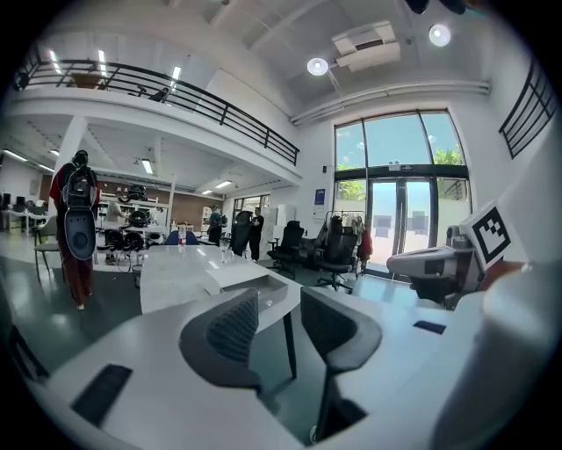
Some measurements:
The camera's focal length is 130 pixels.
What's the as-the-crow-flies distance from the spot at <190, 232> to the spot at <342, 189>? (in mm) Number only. 3720
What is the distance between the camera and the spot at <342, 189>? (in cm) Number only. 353
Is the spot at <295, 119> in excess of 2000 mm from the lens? Yes.
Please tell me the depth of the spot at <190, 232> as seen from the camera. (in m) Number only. 1.51
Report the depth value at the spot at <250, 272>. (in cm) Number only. 56
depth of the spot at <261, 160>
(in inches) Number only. 116
